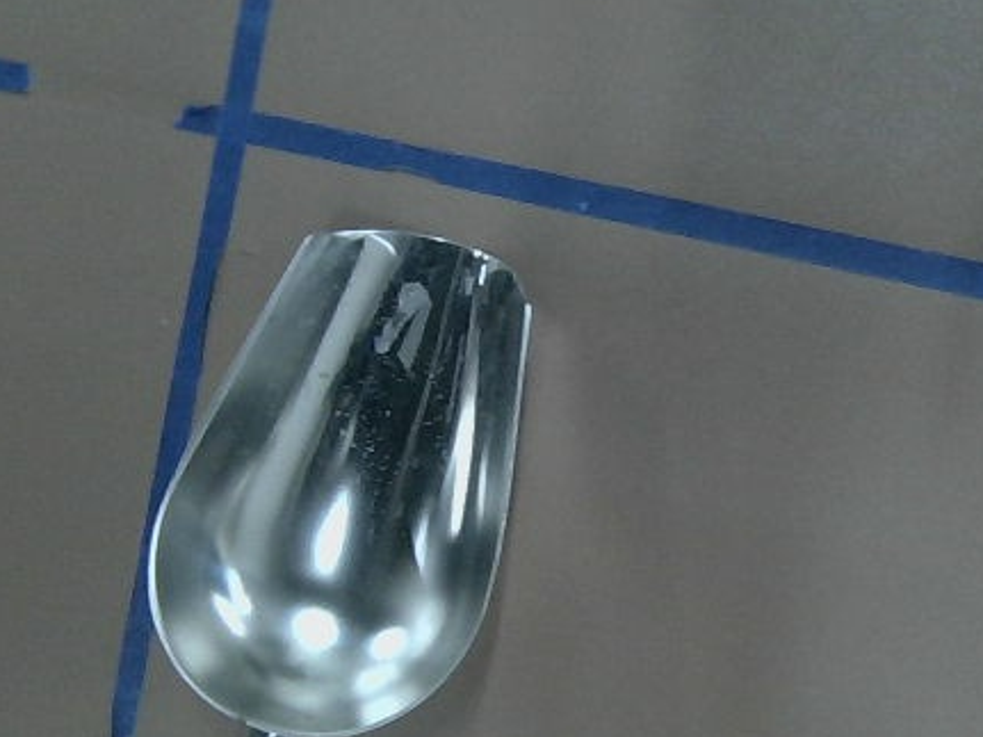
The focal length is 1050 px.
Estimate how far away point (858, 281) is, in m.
0.304
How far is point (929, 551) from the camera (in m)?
0.308
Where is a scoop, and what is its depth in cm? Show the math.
Pixel: (325, 546)
Edges: (151, 564), (423, 699)
Size in pixels = sqrt((423 - 151)^2 + (699 - 564)^2) = 304 px
Physical size: about 8.6 cm
Distance = focal length * physical size / size in pixels = 1050 * 8.6 / 304 = 29.7 cm
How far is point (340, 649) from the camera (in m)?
0.304
